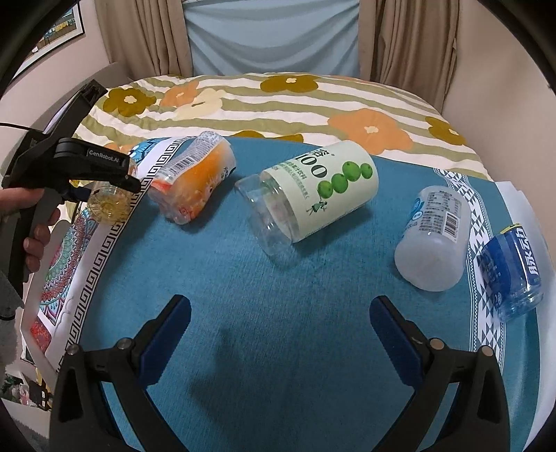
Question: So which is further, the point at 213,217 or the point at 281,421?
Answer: point at 213,217

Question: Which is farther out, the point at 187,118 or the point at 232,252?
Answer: point at 187,118

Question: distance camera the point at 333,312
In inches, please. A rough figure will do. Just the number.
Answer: 6

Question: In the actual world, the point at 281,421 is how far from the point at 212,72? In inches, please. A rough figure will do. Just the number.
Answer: 67

